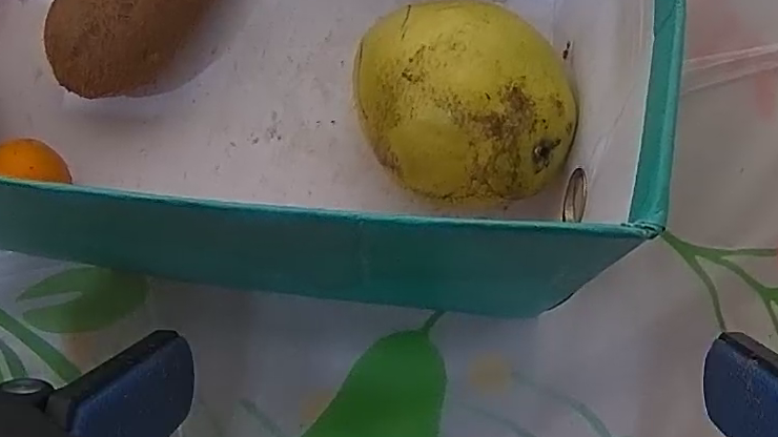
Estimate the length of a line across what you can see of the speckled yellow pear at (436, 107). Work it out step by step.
Actual size ≈ 5.9 cm
Opposite edges: (358, 120), (573, 85)
Apparent size = √((573 - 358)² + (120 - 85)²) = 218 px
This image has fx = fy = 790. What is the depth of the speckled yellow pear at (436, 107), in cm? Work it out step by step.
Distance from the camera = focal length · actual size / apparent size = 790 · 5.9 / 218 = 21.4 cm
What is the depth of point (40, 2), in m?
0.253
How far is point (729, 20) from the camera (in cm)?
27.6
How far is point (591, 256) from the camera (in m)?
0.151
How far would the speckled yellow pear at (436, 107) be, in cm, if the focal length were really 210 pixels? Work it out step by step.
Distance from the camera = focal length · actual size / apparent size = 210 · 5.9 / 218 = 5.7 cm
